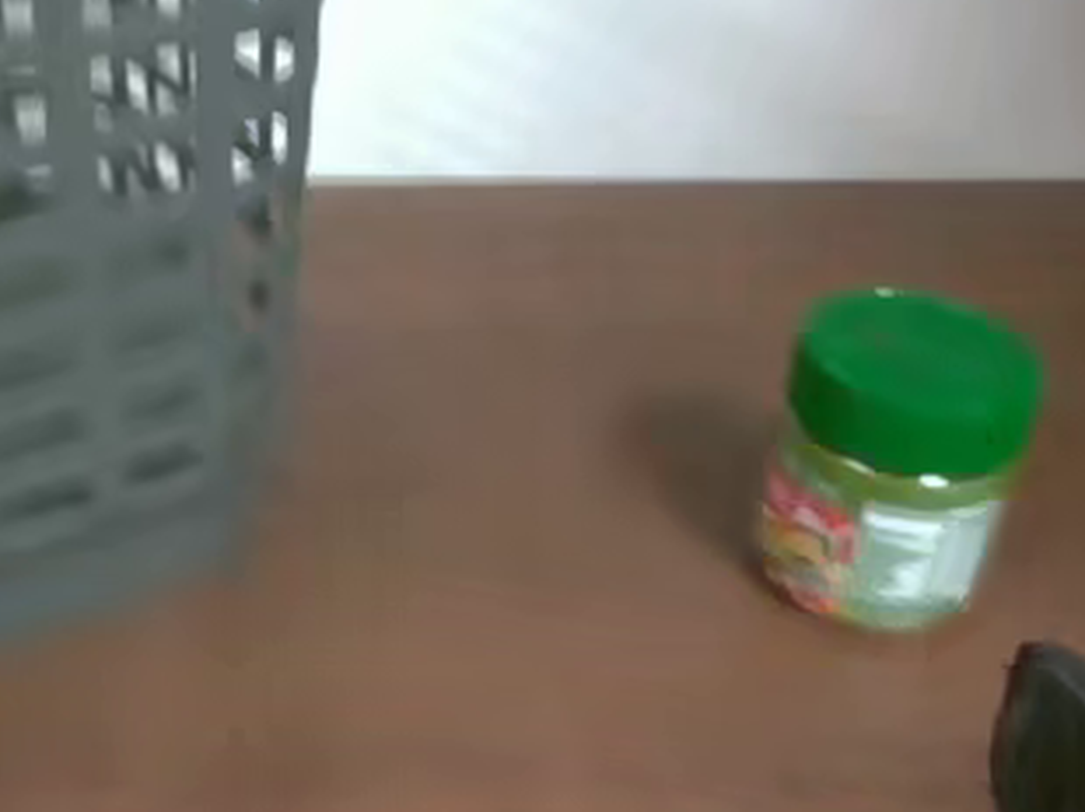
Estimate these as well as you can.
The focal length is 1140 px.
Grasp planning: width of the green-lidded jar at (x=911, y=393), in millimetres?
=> Looks like 60 mm.
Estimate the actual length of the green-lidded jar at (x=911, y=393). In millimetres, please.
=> That's around 99 mm.
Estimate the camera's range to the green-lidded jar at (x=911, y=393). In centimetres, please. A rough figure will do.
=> The green-lidded jar at (x=911, y=393) sits about 30 cm away.
